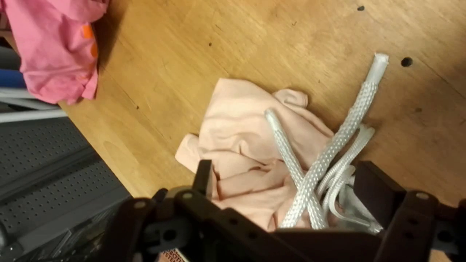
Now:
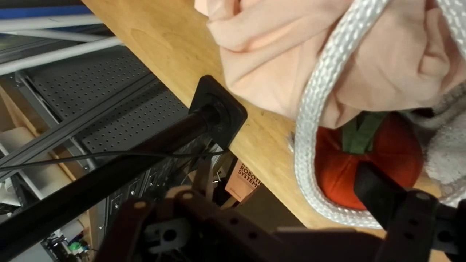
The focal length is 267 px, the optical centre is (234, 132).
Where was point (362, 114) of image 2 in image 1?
hidden
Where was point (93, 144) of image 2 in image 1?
[6, 215]
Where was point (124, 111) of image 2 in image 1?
[49, 181]
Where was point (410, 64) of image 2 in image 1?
hidden
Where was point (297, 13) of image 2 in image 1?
[233, 202]
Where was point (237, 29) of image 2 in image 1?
hidden
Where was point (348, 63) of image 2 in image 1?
hidden
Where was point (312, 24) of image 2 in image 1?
[239, 209]
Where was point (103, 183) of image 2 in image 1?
out of view
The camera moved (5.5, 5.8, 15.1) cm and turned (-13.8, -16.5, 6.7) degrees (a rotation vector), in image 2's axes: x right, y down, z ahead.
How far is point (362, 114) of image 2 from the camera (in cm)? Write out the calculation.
Same point in image 1: hidden, so can't triangulate
Depth by eye ≈ 17.7 cm
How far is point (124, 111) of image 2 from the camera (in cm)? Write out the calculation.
Same point in image 1: (49, 181)
Lens distortion: small
Corrected for the turn = (49, 181) rotated by (13.8, 16.5, -6.7) degrees = (151, 128)
Disparity in x = 151 − 124 = 27 px
Pixels from centre = 151 − 234 = -83 px
Depth = (focal length × move right − pixels from centre × move ahead) ÷ disparity = (267 × 5.5 − (-83) × 15.1) ÷ 27 = (1468.5 − (-1253.3)) ÷ 27 = 2721.8 ÷ 27 = 100.8 cm
